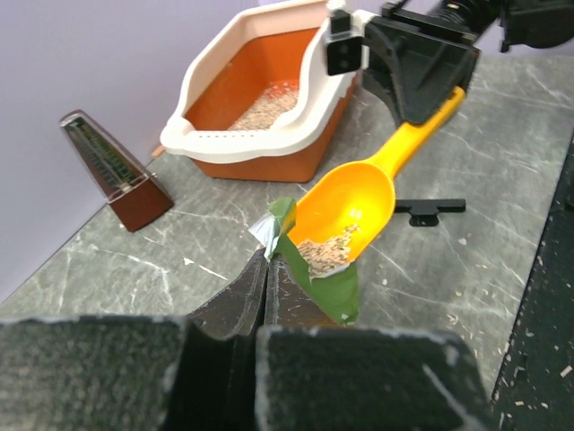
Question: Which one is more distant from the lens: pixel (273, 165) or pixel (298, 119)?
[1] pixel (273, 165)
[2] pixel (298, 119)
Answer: 1

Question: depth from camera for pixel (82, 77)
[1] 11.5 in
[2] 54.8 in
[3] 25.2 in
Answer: 3

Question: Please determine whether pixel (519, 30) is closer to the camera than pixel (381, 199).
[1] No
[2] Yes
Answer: 1

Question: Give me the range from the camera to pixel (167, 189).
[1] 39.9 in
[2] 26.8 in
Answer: 2

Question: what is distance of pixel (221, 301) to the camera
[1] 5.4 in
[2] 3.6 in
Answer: 2

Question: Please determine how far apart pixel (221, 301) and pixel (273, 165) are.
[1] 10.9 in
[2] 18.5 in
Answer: 2

